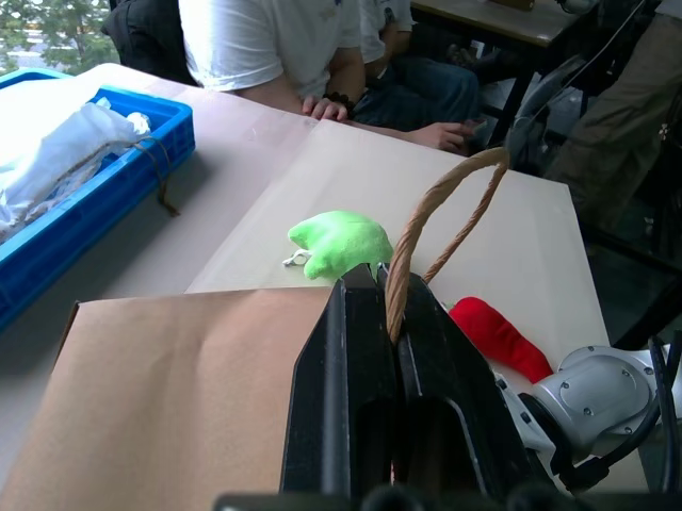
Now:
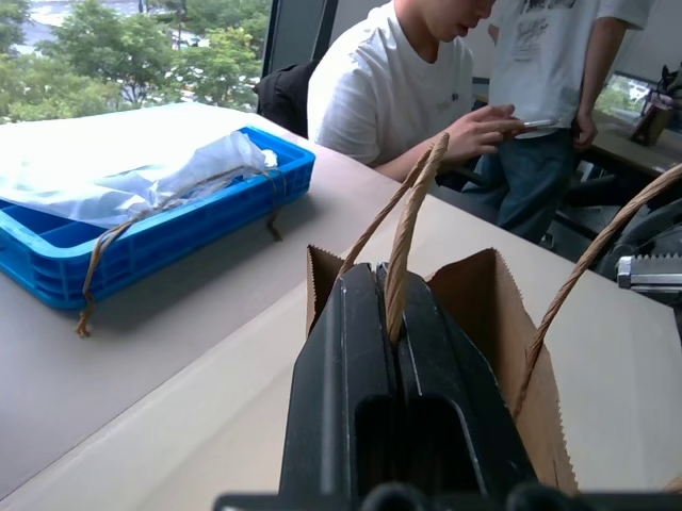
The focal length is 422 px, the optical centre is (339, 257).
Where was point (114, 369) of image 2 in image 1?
[26, 419]
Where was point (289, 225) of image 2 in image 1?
[183, 193]
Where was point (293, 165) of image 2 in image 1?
[168, 126]
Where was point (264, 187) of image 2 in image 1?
[142, 161]
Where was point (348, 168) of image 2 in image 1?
[233, 109]
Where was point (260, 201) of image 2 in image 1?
[142, 177]
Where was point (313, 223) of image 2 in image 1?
[210, 183]
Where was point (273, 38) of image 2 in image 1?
out of view
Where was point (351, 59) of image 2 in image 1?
out of view
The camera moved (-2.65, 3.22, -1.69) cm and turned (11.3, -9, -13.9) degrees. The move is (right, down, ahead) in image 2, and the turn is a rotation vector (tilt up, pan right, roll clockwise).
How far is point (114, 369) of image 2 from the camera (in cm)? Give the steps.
Match in image 1: (26, 419)
Lens distortion: small
Without the rotation = (26, 419) rotated by (-11.3, 9, 13.9) degrees = (62, 425)
Shift in y = 425 - 369 = 56 px
Pixels from centre = 425 - 257 = 168 px
Depth = (focal length × move down - pixels from centre × move ahead) / shift = (422 × 3.22 - 168 × (-1.69)) / 56 = (1358.84 - (-283.92)) / 56 = 1642.76 / 56 = 29.3 cm
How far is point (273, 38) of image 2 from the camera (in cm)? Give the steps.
Match in image 1: out of view, so can't triangulate
Estimated depth ≈ 127.5 cm
